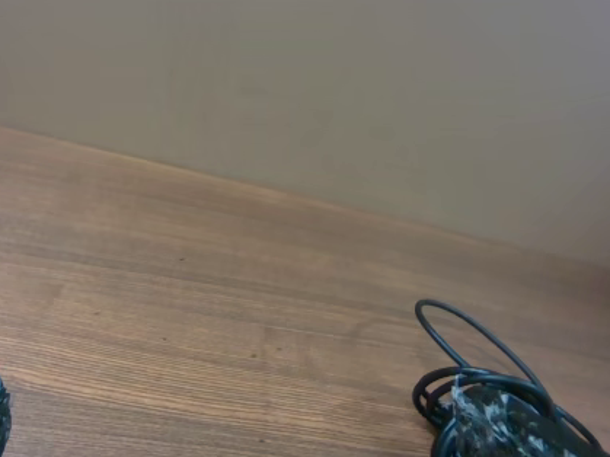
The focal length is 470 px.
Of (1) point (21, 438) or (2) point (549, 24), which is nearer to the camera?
(1) point (21, 438)

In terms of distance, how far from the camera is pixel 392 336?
0.435m

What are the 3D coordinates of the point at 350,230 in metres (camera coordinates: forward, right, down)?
(0.600, 0.053, 0.003)

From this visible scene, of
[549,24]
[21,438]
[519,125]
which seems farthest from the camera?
[519,125]

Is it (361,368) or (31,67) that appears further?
(31,67)

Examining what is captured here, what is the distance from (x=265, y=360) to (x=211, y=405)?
0.064 meters

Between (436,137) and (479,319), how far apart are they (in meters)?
0.244

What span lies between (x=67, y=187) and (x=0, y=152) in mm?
99

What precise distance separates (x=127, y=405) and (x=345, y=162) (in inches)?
17.27

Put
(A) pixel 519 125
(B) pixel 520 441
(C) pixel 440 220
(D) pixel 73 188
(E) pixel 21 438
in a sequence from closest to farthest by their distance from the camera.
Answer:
(B) pixel 520 441 → (E) pixel 21 438 → (D) pixel 73 188 → (A) pixel 519 125 → (C) pixel 440 220

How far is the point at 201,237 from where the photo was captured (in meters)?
0.471

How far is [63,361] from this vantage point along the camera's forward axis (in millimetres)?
285

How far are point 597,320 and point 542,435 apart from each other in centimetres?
61.6

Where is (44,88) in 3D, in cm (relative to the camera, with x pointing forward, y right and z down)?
(53.0, -31.2, -16.9)

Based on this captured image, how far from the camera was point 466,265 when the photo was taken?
626 millimetres

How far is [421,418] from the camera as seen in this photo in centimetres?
35.8

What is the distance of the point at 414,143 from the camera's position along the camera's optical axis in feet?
2.087

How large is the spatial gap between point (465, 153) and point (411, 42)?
167mm

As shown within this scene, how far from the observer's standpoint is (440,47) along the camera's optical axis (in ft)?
1.907

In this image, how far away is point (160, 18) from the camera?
1.696 feet

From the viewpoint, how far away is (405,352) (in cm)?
42.3

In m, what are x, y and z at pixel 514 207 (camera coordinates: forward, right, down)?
(0.706, 0.290, -0.029)

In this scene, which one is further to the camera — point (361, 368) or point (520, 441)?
point (361, 368)
